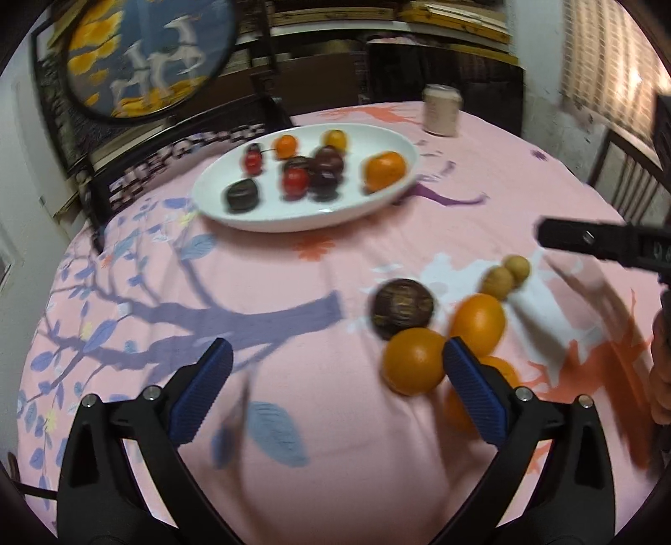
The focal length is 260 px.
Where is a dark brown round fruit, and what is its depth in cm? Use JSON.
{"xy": [403, 308], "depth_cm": 14.2}
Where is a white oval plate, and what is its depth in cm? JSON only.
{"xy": [269, 218], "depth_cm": 18.1}
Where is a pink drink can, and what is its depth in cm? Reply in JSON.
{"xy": [441, 110], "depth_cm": 34.8}
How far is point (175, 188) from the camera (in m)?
0.323
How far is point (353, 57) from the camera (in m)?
0.843
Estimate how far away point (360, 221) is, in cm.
22.5
